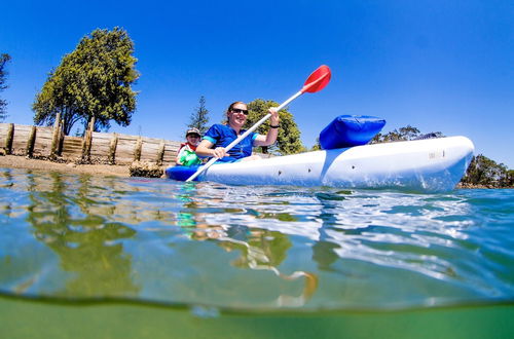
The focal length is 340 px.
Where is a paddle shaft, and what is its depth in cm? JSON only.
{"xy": [244, 136], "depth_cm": 333.7}
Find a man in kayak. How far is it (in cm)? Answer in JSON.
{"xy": [232, 133], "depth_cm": 354.5}
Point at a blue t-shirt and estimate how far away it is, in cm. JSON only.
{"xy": [227, 138], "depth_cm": 350.5}
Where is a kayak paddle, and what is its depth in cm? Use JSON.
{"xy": [307, 86], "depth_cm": 346.3}
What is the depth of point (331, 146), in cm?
282.4
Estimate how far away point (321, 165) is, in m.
2.752
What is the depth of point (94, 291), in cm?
106.0
